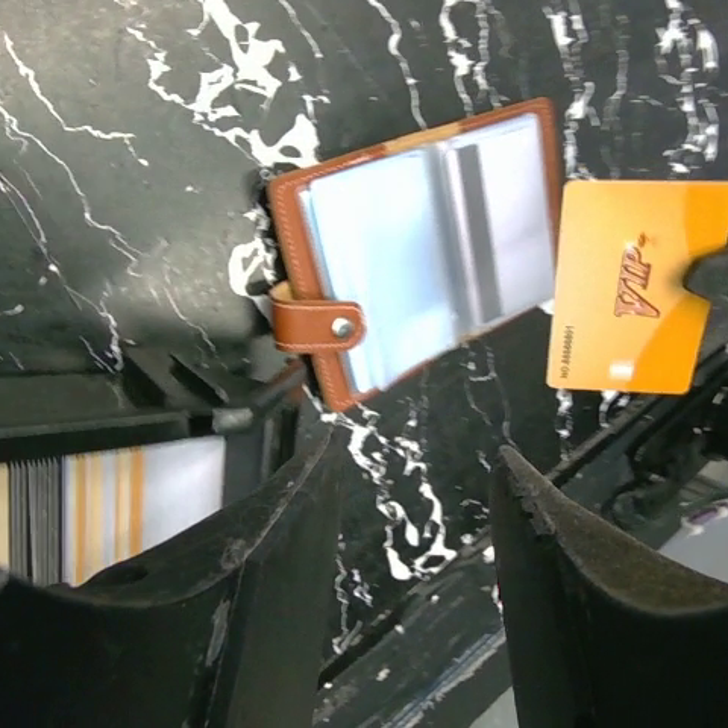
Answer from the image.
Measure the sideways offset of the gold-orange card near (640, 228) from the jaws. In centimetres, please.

Relative to the jaws, the side-to-side position of the gold-orange card near (640, 228) is 7 cm right.

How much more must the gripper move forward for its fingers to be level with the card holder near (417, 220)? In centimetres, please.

For the fingertips to be even with the card holder near (417, 220), the arm must advance 15 cm.

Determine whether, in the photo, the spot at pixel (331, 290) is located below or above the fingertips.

In the photo, the spot at pixel (331, 290) is above the fingertips.

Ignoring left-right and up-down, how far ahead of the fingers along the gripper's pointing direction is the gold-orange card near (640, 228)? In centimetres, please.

Depth-wise, along the approach, the gold-orange card near (640, 228) lies in front of the fingers by 9 cm.

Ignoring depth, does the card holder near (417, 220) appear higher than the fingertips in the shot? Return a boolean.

True.

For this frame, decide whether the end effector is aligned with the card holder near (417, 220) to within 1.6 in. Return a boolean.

False

